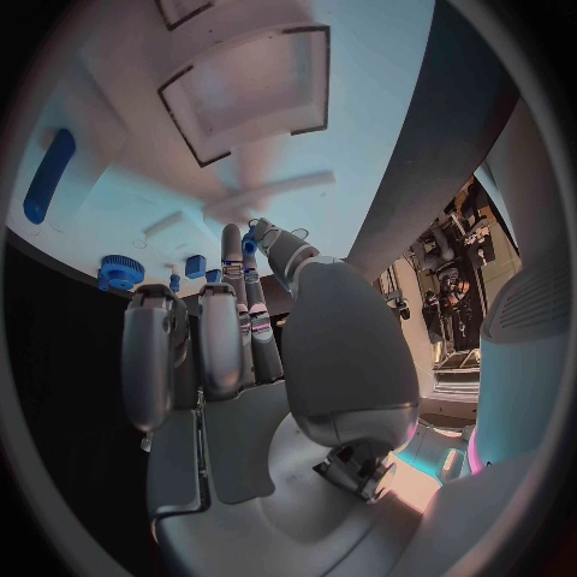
Prompt: Along the viewing direction, how far away is the spot at 305,148? Use millimeters. Number only.
Response: 92

Prompt: Who's farther from the camera here, the spot at 245,224 or the spot at 262,128?
Response: spot at 245,224

Prompt: What depth would a depth sensor at the camera report for the spot at 168,239? Use millimeters. Number only.
Response: 130

Prompt: Okay, how far behind the spot at 275,185 does the spot at 189,251 sit? Use millimeters. Number only.
Response: 41

Prompt: is the spot at 164,182 closer than 40 millimetres to the camera
Answer yes or no.
Response: no

